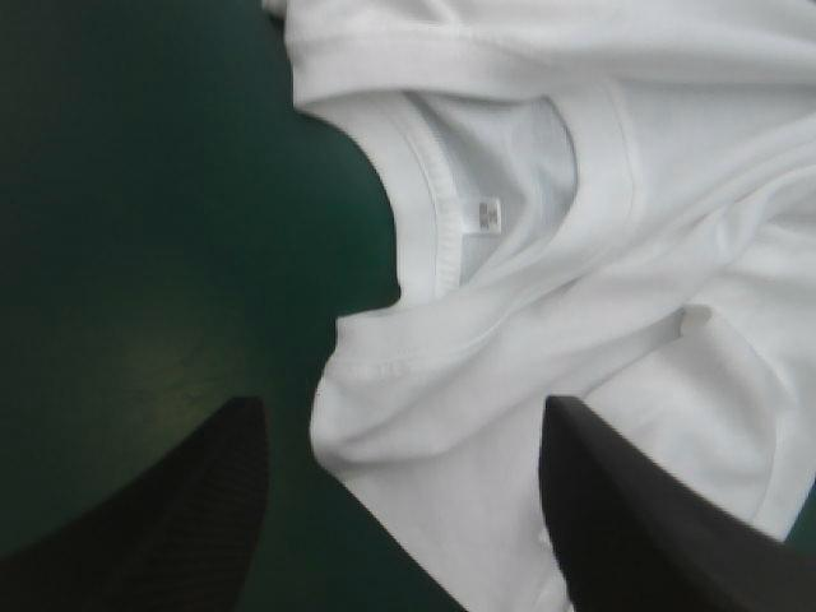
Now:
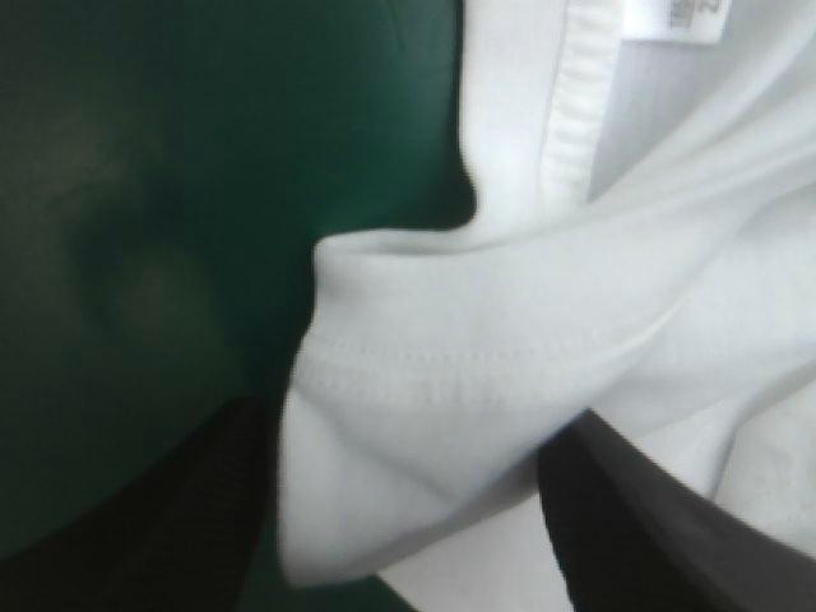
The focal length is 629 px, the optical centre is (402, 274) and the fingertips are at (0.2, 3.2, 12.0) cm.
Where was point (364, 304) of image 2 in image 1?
[355, 339]
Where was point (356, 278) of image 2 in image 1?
[349, 328]
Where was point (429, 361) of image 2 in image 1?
[380, 356]
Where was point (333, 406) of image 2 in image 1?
[340, 379]
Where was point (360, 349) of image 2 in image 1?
[352, 356]
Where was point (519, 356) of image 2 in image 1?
[416, 350]
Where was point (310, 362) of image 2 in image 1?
[331, 364]
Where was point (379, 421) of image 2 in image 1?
[359, 383]
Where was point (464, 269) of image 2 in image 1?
[397, 320]
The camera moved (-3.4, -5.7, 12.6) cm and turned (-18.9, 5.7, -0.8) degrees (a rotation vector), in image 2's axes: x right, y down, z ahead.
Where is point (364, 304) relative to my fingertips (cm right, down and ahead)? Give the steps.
Same point in image 1: (355, 339)
Lens distortion: small
Corrected for the turn = (355, 339) rotated by (18.9, -5.7, 0.8) degrees = (290, 127)
Shift in y = 127 − 304 = -177 px
Pixels from centre = 127 − 274 = -147 px
Depth = (focal length × move down − pixels from centre × move ahead) ÷ shift = (629 × (-5.7) − (-147) × 12.6) ÷ (-177) = (-3585.3 − (-1852.2)) ÷ (-177) = -1733.1 ÷ (-177) = 9.8 cm
Right of the camera = (x − centre x) × depth ÷ focal length = (364 − 402) × 9.8 ÷ 629 = -0.6 cm
Down from the camera = (y − centre y) × depth ÷ focal length = (304 − 274) × 9.8 ÷ 629 = 0.5 cm
Offset = (right, down, depth) − fingertips = (-0.6, 0.5, 9.8) − (0.2, 3.2, 12.0) = (-0.8, -2.7, -2.2) cm
Would the fingertips close on that exact spot? no
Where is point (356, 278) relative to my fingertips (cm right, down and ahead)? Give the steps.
Same point in image 1: (349, 328)
Lens distortion: small
Corrected for the turn = (349, 328) rotated by (18.9, -5.7, 0.8) degrees = (283, 115)
Shift in y = 115 − 278 = -163 px
Pixels from centre = 115 − 274 = -159 px
Depth = (focal length × move down − pixels from centre × move ahead) ÷ shift = (629 × (-5.7) − (-159) × 12.6) ÷ (-163) = (-3585.3 − (-2003.4)) ÷ (-163) = -1581.9 ÷ (-163) = 9.7 cm
Right of the camera = (x − centre x) × depth ÷ focal length = (356 − 402) × 9.7 ÷ 629 = -0.7 cm
Down from the camera = (y − centre y) × depth ÷ focal length = (278 − 274) × 9.7 ÷ 629 = 0.1 cm
Offset = (right, down, depth) − fingertips = (-0.7, 0.1, 9.7) − (0.2, 3.2, 12.0) = (-0.9, -3.1, -2.3) cm
Would the fingertips close on that exact spot? no
